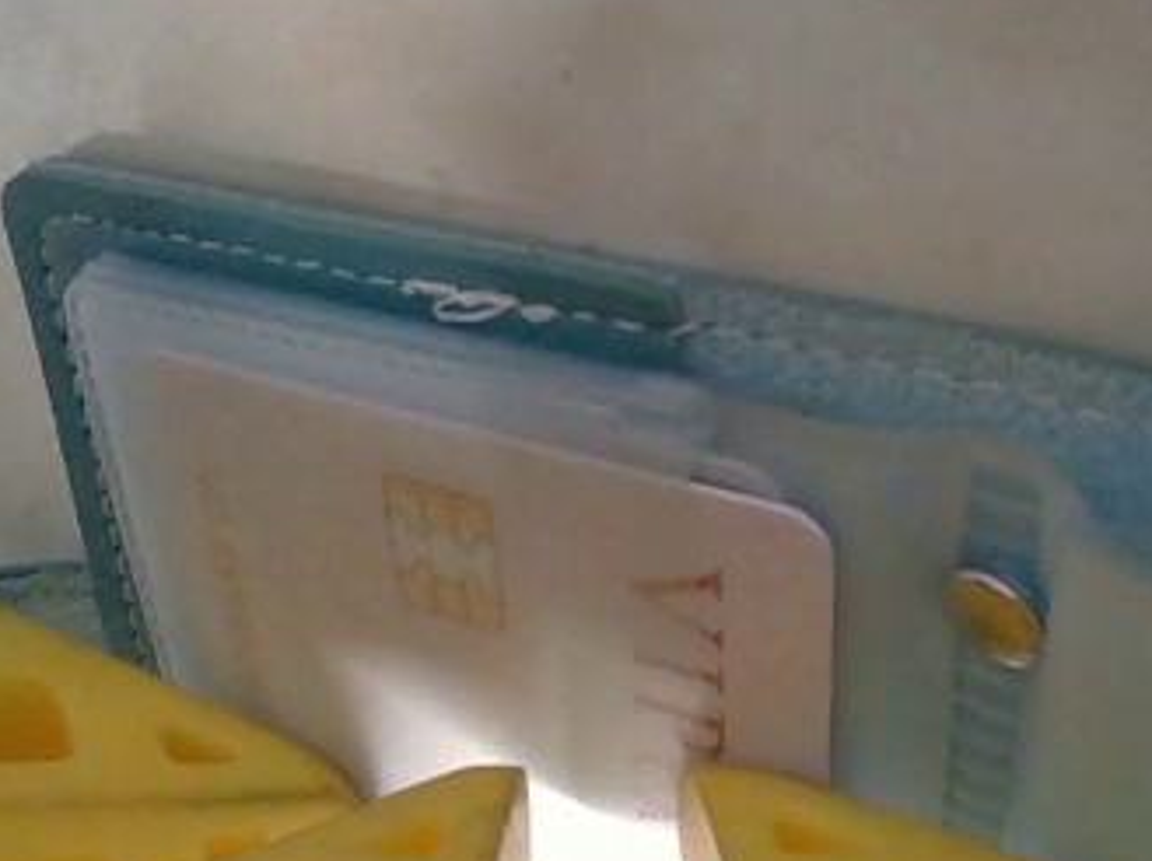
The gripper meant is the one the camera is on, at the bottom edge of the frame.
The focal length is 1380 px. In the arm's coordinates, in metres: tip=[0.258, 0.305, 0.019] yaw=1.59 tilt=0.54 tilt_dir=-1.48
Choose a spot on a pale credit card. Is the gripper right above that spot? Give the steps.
Pale credit card: at (432, 593)
Spot straight below the gripper: (634, 804)
Gap right in the image ≈ -0.015 m
Gap up in the image ≈ 0.012 m
Image right, in the arm's axes = (cos(yaw), sin(yaw)) = (cos(1.59), sin(1.59)) = (-0.019, 1.000)
Image up, in the arm's axes = (-sin(yaw), cos(yaw)) = (-1.000, -0.019)
Move = gap right × image right + gap up × image up = -0.015 × (-0.019, 1.000) + 0.012 × (-1.000, -0.019) = (-0.012, -0.015) m
New position = tip + move = (0.258, 0.305) + (-0.012, -0.015) = (0.246, 0.290) m
Length of the move = √((-0.012)² + (-0.015)²) = 0.019 m
Lined up (within 0.02 m)? 0.019 < 0.02, so yes
